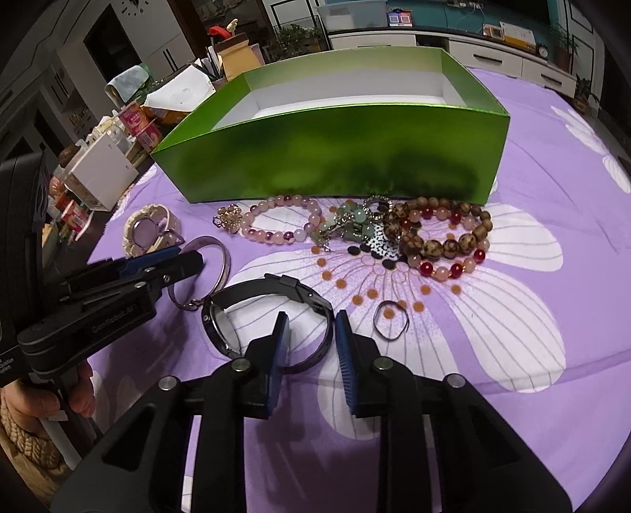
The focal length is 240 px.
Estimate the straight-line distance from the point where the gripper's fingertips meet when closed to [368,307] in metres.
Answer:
0.031

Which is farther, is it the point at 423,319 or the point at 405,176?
the point at 405,176

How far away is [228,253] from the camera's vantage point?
179 mm

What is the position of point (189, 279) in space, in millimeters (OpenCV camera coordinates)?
(-97, 19, 176)

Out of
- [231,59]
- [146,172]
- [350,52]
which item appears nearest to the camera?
[350,52]

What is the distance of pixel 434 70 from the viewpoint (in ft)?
0.669

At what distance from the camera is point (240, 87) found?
269mm

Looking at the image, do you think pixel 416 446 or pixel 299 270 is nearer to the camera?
pixel 416 446

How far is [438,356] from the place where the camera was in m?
0.105

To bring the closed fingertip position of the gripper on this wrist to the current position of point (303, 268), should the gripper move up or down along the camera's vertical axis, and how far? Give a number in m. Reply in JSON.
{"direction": "up", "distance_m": 0.029}

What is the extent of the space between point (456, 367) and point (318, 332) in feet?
0.258

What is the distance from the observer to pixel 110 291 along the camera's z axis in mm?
92

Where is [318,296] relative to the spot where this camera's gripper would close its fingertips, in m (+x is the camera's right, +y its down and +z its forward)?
(0.002, -0.016, -0.004)

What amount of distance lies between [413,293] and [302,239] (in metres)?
0.082

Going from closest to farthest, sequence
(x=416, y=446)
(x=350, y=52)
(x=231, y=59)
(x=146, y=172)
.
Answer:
(x=416, y=446) → (x=350, y=52) → (x=231, y=59) → (x=146, y=172)

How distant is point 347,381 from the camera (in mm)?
80

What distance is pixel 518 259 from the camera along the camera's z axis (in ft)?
0.376

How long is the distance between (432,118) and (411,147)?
0.077ft

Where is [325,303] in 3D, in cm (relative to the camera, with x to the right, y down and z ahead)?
(0.7, 2.4, 12.4)

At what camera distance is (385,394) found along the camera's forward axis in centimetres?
6.7

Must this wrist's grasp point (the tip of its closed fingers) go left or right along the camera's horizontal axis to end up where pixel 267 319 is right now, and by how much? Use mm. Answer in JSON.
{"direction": "left", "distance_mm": 28}

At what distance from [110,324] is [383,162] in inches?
6.91

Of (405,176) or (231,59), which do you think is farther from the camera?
(231,59)

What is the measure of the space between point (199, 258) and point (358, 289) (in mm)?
119

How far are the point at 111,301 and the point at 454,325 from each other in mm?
172

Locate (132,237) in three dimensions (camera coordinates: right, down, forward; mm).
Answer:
(-175, -19, 189)

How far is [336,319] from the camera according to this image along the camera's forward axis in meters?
0.114
